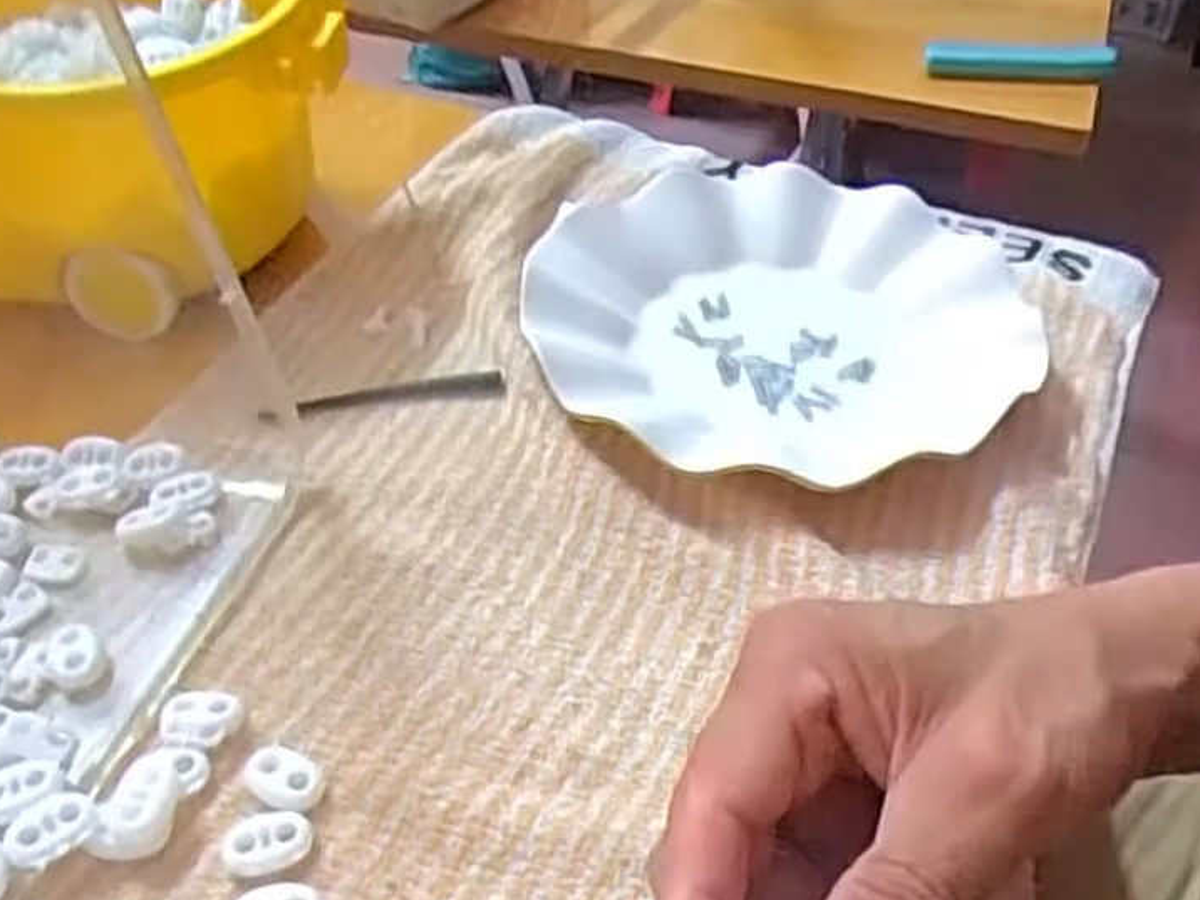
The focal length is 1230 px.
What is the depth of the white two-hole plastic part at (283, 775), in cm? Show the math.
Edges: (241, 779), (324, 779)
Real span ~ 2.2 cm
Span in the image = 324 - 241 = 83 px
Depth = focal length * real span / span in the image = 1230 * 2.2 / 83 = 32.6 cm
